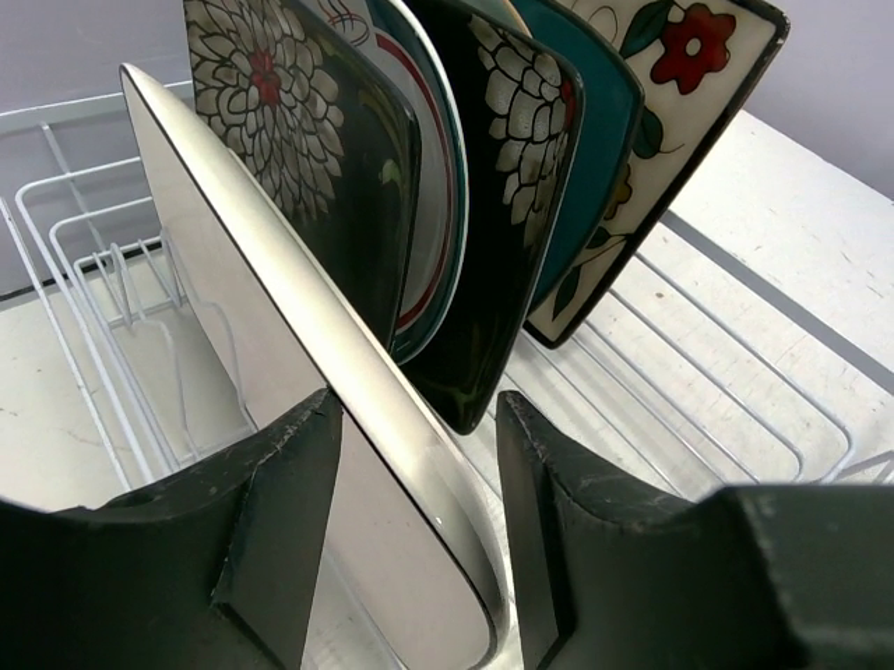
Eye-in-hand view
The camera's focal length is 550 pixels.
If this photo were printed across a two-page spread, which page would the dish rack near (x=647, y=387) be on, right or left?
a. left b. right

b

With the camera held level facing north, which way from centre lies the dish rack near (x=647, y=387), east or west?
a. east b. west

a

